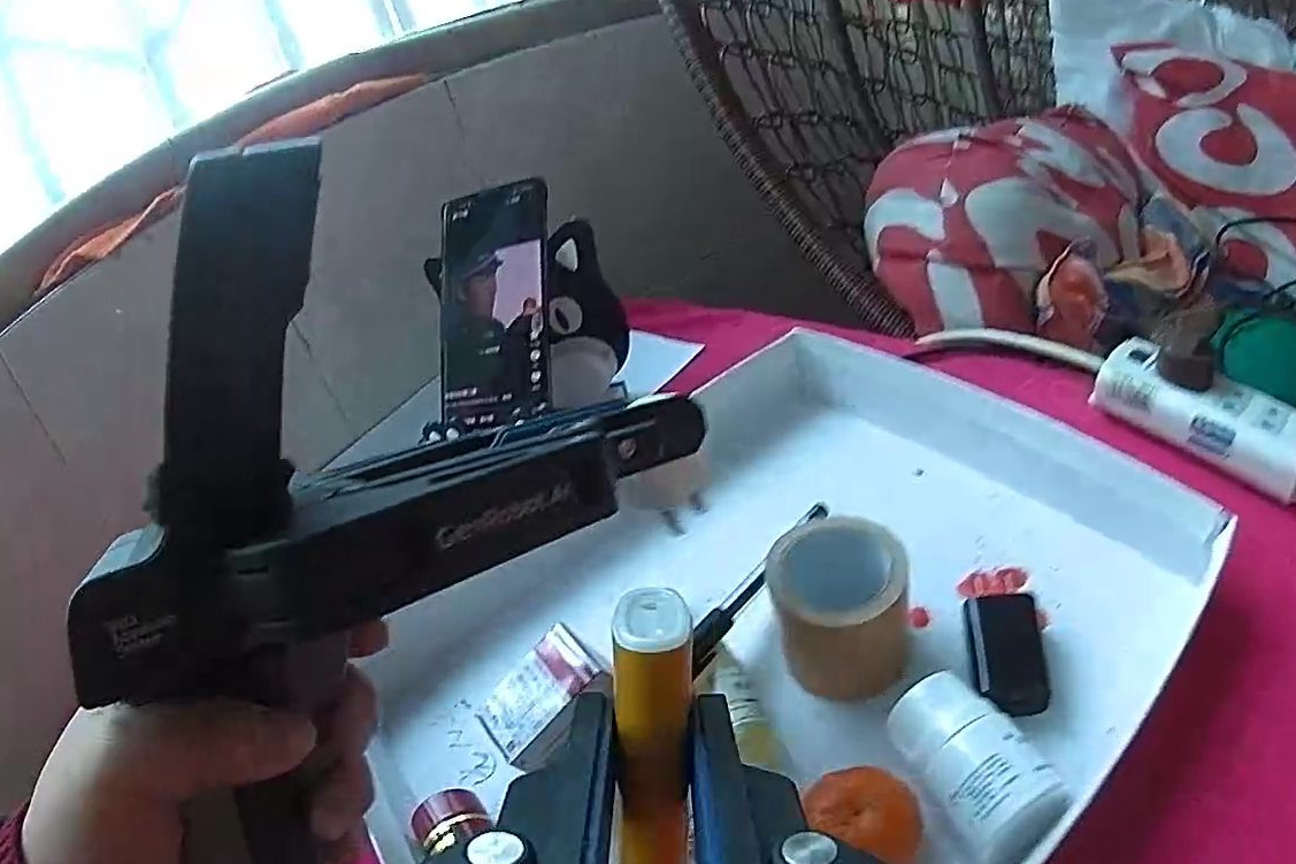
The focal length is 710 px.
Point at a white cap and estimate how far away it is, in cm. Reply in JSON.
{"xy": [653, 619], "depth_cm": 10.6}
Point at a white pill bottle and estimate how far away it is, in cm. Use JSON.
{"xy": [980, 770], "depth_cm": 18.1}
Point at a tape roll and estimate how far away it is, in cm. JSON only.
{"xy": [838, 609], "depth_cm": 24.1}
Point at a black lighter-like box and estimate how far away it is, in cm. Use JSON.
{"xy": [1005, 655], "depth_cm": 22.3}
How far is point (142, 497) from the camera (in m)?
0.40
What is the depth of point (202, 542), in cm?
11.5
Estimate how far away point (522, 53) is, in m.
0.51
